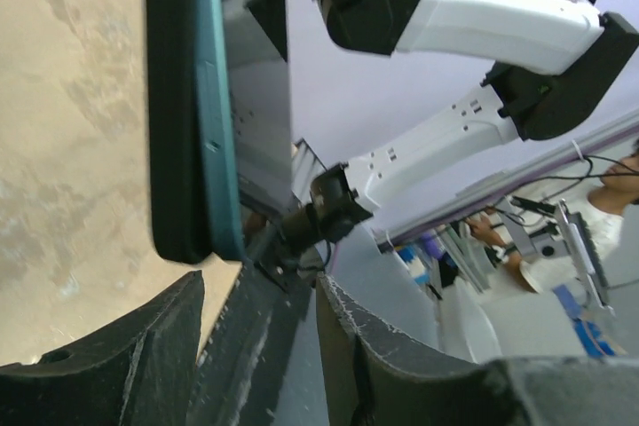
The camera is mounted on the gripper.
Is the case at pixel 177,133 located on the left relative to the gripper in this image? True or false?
True.
